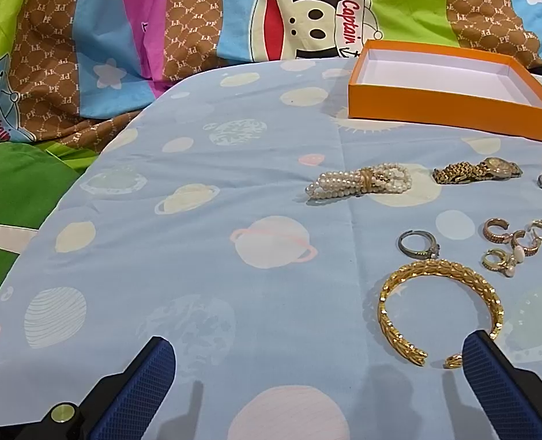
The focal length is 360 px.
If I'm looking through this camera, how far away is the surface at (137, 152) (m)? Tell me briefly.
Answer:
0.317 metres, roughly.
Tell me how far it is between the surface at (226, 163) and the surface at (226, 261). Give it in m. Tell me briefly.
Answer:
0.106 metres
Estimate the true distance between the surface at (154, 54) and the surface at (143, 380). Give it in m. Tell me briefly.
Answer:
About 0.627 metres, straight-line.
Depth estimate for the surface at (35, 197), please. Give it in m. Tell me briefly.
Answer:
Approximately 0.425 metres.
As seen in the photo, which lies farther from the camera: the surface at (226, 163) or the surface at (226, 261)? Tell me briefly.
Answer:
That's the surface at (226, 163).
